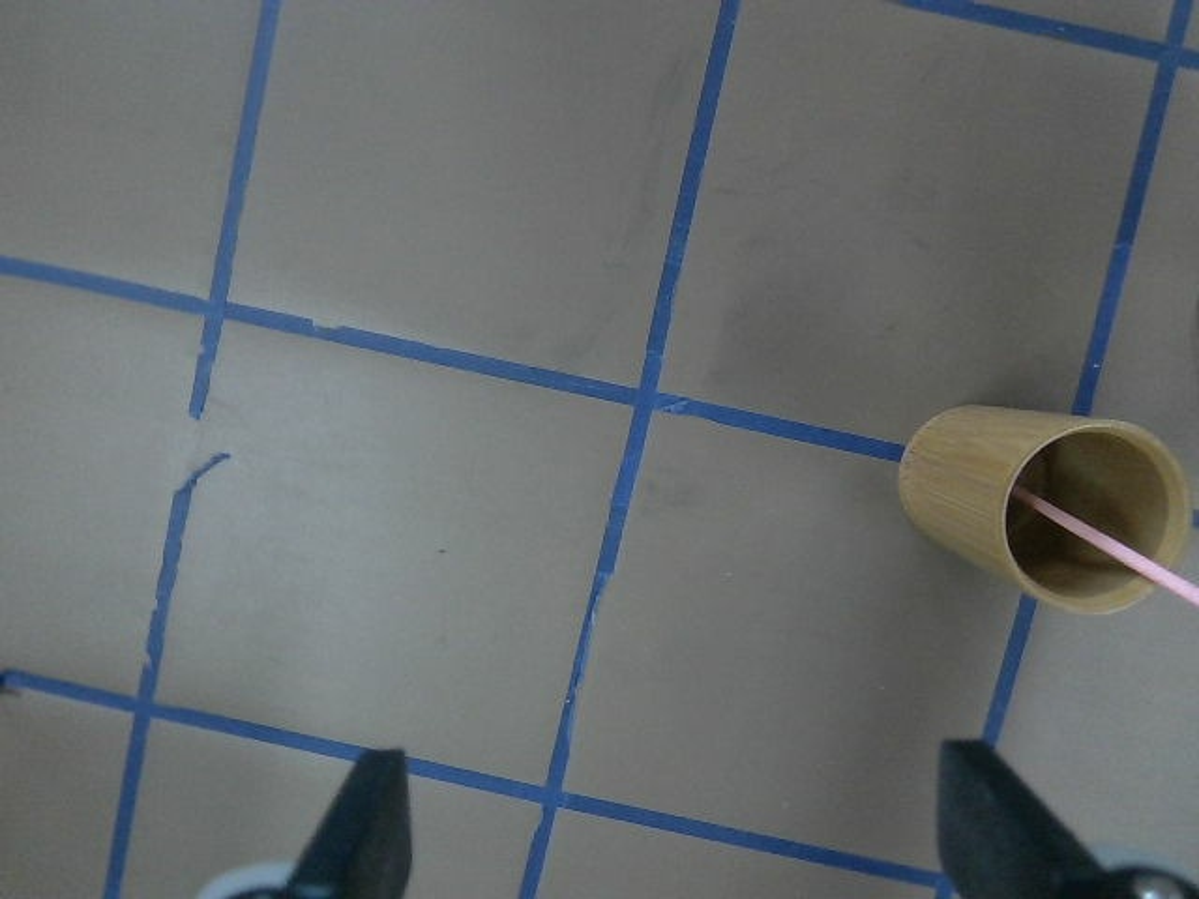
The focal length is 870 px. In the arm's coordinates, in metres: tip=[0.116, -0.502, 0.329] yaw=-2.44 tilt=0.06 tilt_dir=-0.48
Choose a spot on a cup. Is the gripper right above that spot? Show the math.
Cup: pixel (1100, 469)
Where the gripper would land: (640, 529)
Error right in the image ≈ 0.218 m
Error up in the image ≈ 0.035 m
Image right, in the arm's axes = (cos(yaw), sin(yaw)) = (cos(-2.44), sin(-2.44)) = (-0.764, -0.645)
Image up, in the arm's axes = (-sin(yaw), cos(yaw)) = (0.645, -0.764)
Move = error right * image right + error up * image up = 0.218 * (-0.764, -0.645) + 0.035 * (0.645, -0.764) = (-0.144, -0.167) m
Target = tip + move = (0.116, -0.502) + (-0.144, -0.167) = (-0.028, -0.669) m
Distance to move = sqrt((-0.144)^2 + (-0.167)^2) = 0.221 m
Lined up (within 0.02 m)? 0.221 >= 0.02, so no
